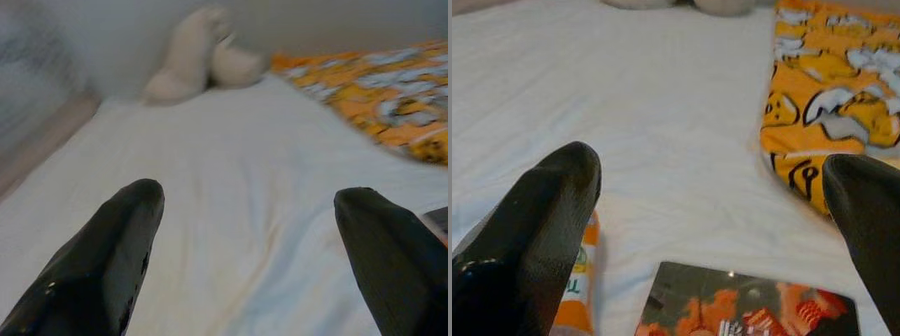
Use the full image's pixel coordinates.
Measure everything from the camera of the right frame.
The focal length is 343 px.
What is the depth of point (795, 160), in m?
0.368
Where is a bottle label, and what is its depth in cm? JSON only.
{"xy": [578, 290], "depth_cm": 21.7}
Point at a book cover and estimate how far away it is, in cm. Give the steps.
Location: (754, 312)
Endpoints: (647, 298), (850, 298)
Size in the image = 850 − 647 = 203 px
Real size ≈ 14.1 cm
Distance from the camera = focal length × real size / size in the image = 343 × 14.1 / 203 = 23.8 cm
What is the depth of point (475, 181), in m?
0.344
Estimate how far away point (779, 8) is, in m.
1.018
